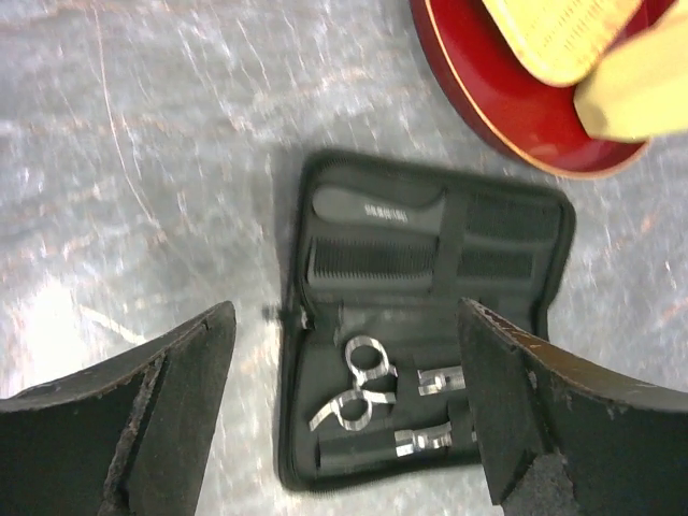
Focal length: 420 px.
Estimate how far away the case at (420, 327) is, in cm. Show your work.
Actual size ≈ 20.7 cm
Edge pixels: (399, 473), (443, 170)
Size in pixels = √((443 - 399)² + (473 - 170)²) = 306 px
Depth = focal length × actual size / size in pixels = 420 × 20.7 / 306 = 28.4 cm
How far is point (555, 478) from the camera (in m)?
0.079
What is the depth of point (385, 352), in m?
0.281
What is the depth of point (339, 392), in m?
0.269
